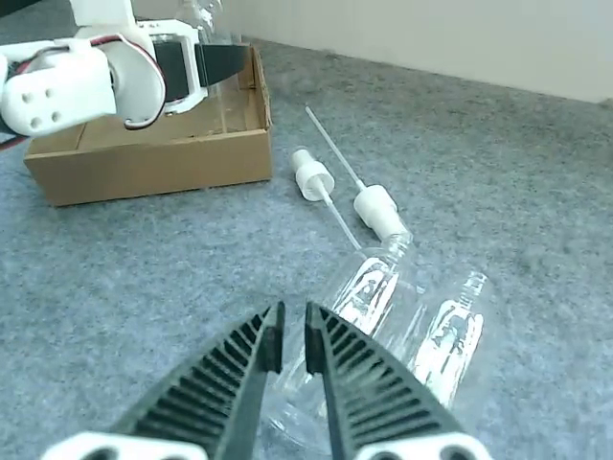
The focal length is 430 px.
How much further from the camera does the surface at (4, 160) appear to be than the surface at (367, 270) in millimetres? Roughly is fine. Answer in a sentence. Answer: The front-to-back separation from the surface at (367, 270) back to the surface at (4, 160) is 127 millimetres.
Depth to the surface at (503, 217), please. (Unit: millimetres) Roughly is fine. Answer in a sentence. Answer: In camera coordinates, the surface at (503, 217) has a depth of 278 millimetres.
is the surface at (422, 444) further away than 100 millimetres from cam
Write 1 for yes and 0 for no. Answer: 0
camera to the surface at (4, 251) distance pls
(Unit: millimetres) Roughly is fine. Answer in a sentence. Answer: From where the picture was taken, the surface at (4, 251) is about 266 millimetres away.
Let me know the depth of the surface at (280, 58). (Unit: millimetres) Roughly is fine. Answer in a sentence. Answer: The camera depth at the surface at (280, 58) is 456 millimetres.
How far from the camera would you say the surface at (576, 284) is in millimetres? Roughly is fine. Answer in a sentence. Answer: The surface at (576, 284) appears at a camera distance of 238 millimetres.
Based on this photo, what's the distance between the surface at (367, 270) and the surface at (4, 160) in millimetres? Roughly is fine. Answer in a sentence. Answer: The surface at (367, 270) and the surface at (4, 160) sit about 305 millimetres from each other.
